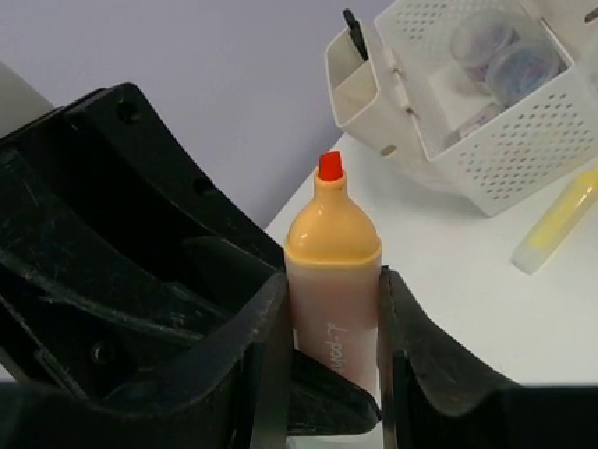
Prompt: How far from the yellow marker located at <559, 218> is the container located at <535, 148>?
Response: roughly 57 millimetres

Prompt: I need to know which of the spot at <441, 198> and the container located at <535, 148> is farther from the camera.
Response: the spot at <441, 198>

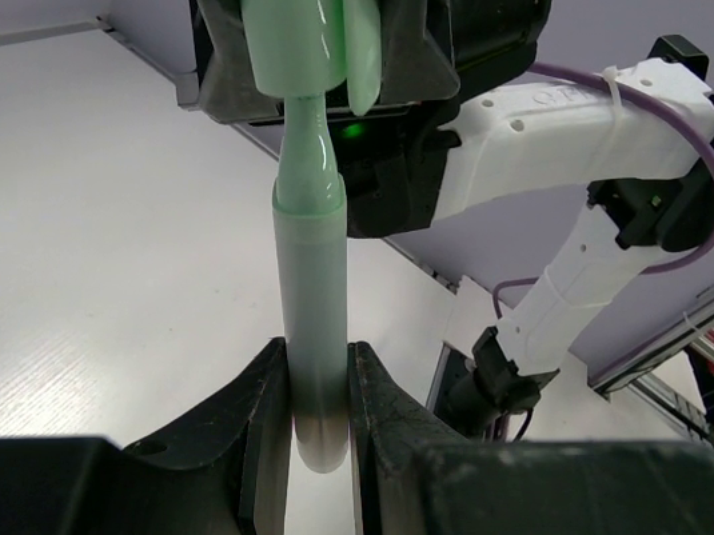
Prompt: How far from the spot at <336, 363> is the marker located at <314, 299>?
Response: roughly 20 millimetres

Prompt: I need to know which of the marker located at <314, 299> and the spot at <86, 371> is farther from the camera.
Response: the spot at <86, 371>

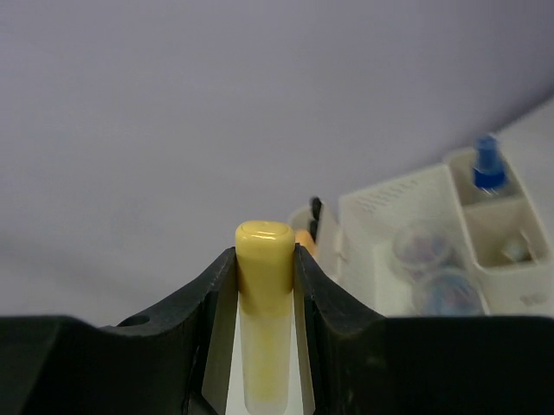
Prompt: How far from the black handle located at <317, 209> is the spot at <116, 131>?
Response: roughly 252 millimetres

Prompt: I need to know which of the spot at <312, 308> and the yellow marker located at <265, 294> is farther from the camera.
Response: the yellow marker located at <265, 294>

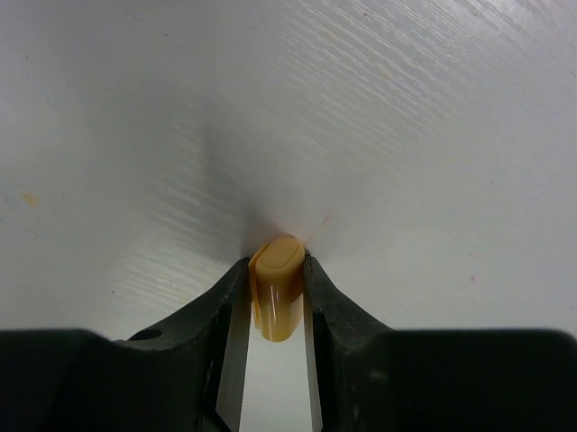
Prompt: How far from the spot at <480, 230> is the orange eraser located at <277, 286>?
Response: roughly 90 millimetres

Prompt: I need to know which of the spot at <480, 230> and the spot at <214, 373> is farther from the camera.
Response: the spot at <480, 230>

